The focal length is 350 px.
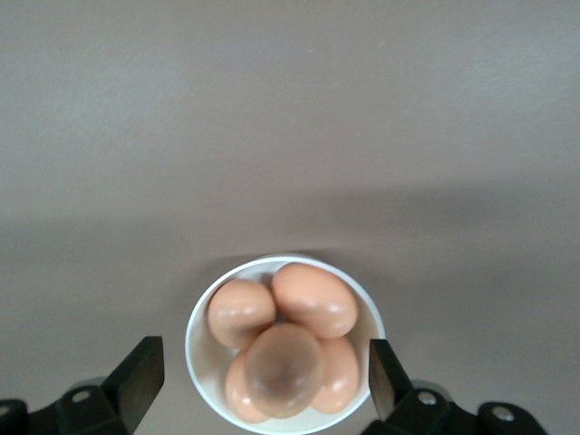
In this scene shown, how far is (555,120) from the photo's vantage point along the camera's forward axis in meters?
0.227

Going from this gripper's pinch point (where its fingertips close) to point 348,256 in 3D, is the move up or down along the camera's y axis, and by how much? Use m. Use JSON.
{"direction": "up", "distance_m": 0.034}

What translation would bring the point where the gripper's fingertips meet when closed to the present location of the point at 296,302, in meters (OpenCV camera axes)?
(0.013, -0.014, 0.029)

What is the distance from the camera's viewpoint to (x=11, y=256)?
0.801 ft

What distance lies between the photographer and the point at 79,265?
0.245 meters

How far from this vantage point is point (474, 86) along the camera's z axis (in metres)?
0.224

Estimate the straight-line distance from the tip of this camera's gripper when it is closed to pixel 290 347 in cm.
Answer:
2.0

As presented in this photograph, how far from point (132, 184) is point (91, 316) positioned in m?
0.103

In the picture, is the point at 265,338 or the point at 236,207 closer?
the point at 265,338

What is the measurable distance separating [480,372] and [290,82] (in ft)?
0.819

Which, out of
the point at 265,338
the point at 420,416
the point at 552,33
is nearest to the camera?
the point at 420,416

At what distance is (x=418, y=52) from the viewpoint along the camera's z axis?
0.220 metres

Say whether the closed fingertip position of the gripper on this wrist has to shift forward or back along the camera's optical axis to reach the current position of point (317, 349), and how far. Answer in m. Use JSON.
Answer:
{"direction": "forward", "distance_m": 0.023}

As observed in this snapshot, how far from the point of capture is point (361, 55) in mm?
221

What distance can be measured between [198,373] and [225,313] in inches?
1.95

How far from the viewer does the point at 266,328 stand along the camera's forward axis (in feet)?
0.640

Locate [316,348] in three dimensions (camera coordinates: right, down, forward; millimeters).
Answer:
(13, 69, 187)

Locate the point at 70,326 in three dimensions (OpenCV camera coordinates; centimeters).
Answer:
(-16.2, 7.9, 25.4)

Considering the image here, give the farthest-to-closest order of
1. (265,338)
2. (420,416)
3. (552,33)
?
(552,33) → (265,338) → (420,416)

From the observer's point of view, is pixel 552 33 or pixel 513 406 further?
pixel 552 33

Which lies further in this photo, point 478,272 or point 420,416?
point 478,272

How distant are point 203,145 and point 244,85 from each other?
0.047 m

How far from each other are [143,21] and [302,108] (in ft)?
0.369

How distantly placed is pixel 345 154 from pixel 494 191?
10.4 cm

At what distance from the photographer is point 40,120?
22.8cm

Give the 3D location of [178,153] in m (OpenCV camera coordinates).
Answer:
(-0.076, -0.043, 0.231)

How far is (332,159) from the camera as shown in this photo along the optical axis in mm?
232
